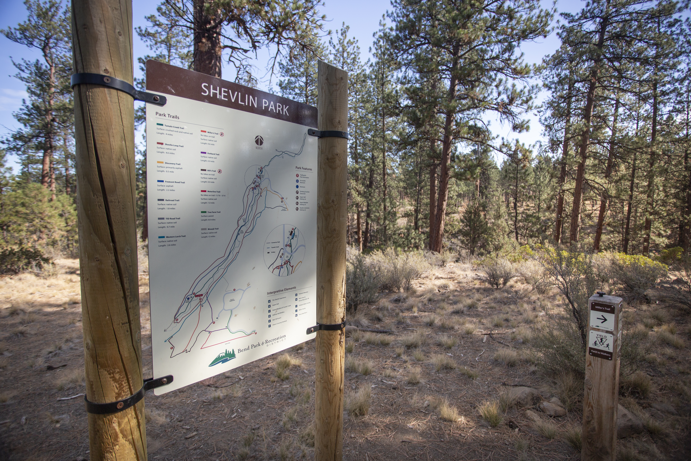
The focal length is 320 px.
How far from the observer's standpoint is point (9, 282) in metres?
8.27

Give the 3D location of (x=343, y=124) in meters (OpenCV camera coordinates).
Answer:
(-0.02, -0.70, 2.10)

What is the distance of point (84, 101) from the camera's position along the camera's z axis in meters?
1.18

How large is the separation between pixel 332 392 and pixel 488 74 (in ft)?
37.8

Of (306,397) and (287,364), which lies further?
(287,364)

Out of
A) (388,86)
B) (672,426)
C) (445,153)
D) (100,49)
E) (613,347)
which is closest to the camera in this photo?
(100,49)

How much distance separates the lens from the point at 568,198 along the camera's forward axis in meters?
20.5

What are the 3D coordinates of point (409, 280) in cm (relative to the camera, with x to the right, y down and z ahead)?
(166, 128, 814)

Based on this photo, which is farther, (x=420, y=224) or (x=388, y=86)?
(x=420, y=224)

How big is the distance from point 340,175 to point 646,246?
2204 cm

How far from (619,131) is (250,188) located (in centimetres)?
1767

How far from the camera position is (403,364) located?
439 centimetres

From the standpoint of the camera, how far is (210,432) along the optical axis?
3057 mm

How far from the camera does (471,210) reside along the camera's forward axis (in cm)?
1984

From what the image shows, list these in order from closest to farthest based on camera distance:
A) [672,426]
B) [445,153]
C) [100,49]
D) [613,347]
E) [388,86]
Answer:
[100,49], [613,347], [672,426], [445,153], [388,86]

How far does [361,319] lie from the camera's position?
592cm

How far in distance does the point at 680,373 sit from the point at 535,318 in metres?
2.08

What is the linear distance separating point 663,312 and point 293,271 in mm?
6839

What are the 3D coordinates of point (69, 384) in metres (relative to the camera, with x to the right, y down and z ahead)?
(-3.40, 1.90, 3.90)

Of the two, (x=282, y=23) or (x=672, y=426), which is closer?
(x=672, y=426)

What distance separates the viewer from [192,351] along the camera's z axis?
1.54 metres

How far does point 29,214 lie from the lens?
9.98 metres

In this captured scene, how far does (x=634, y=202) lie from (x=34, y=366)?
24.3m
